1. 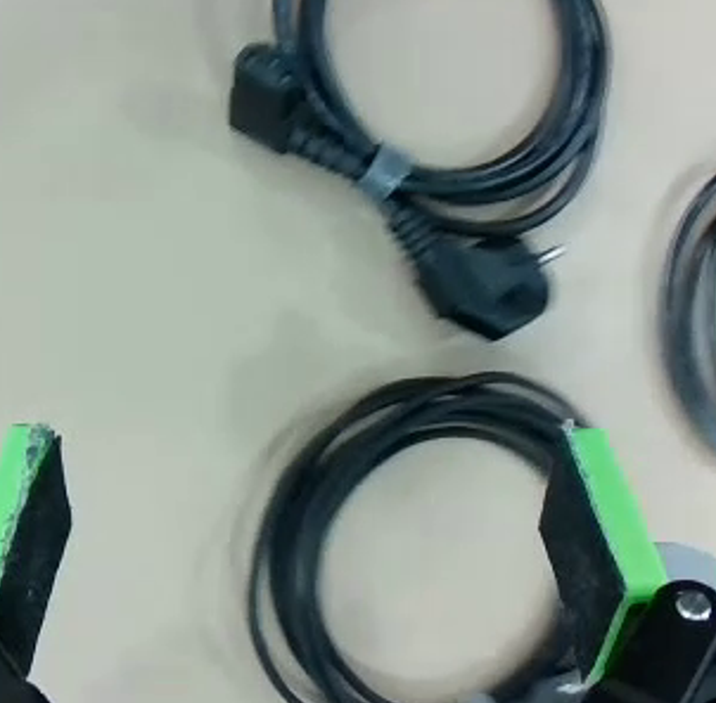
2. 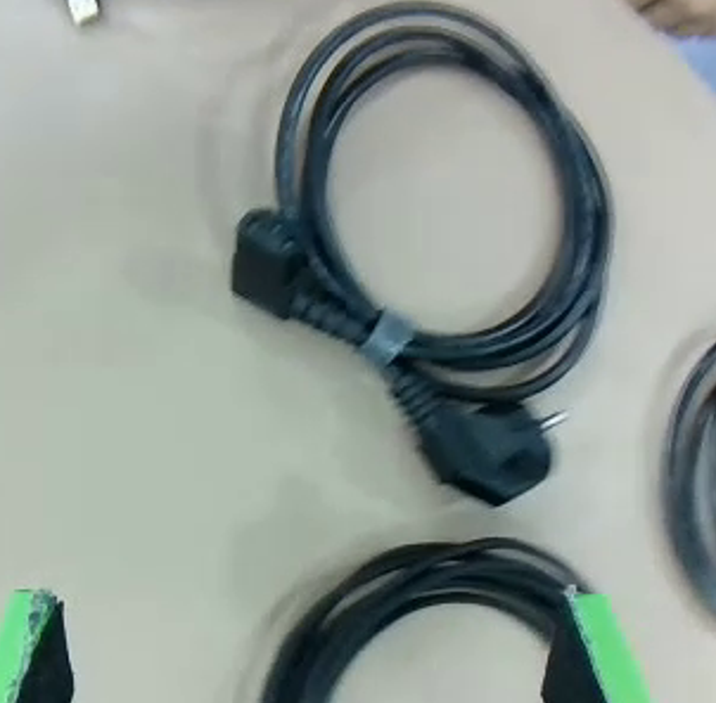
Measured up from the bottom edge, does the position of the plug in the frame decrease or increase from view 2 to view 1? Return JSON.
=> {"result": "increase"}
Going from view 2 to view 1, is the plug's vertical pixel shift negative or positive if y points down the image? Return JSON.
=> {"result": "negative"}
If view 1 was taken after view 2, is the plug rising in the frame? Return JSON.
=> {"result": "yes"}
